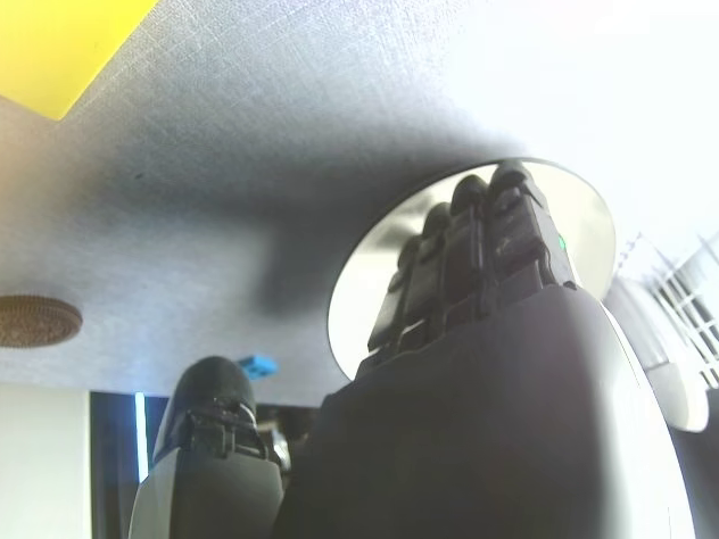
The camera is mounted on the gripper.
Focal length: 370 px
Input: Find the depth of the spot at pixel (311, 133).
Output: 5.8 inches
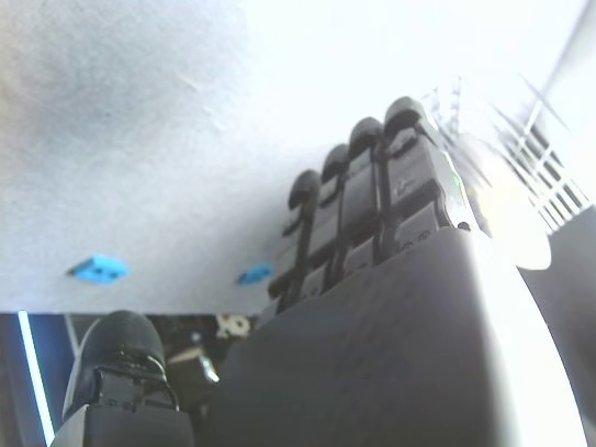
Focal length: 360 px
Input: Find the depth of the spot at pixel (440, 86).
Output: 13.6 inches
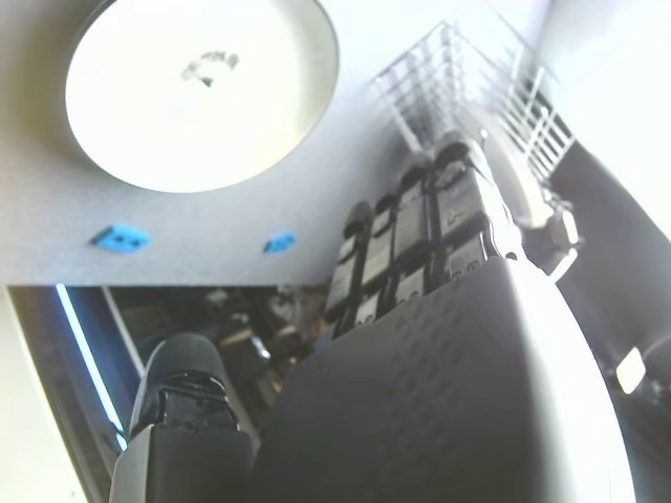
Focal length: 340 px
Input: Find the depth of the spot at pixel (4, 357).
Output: 18.3 inches
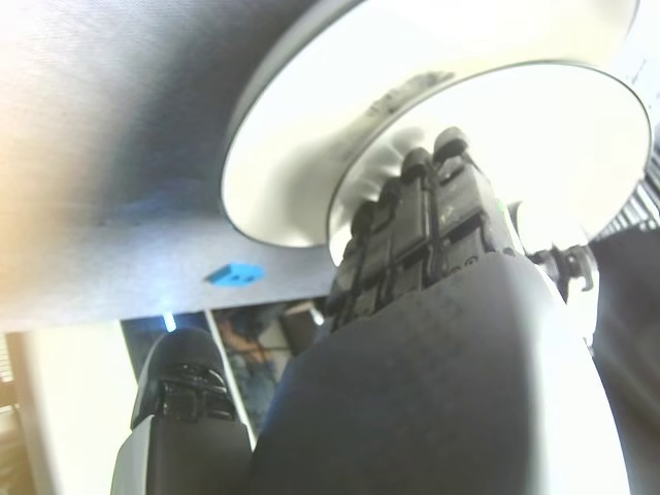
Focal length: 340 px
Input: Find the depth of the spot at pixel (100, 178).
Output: 5.2 inches
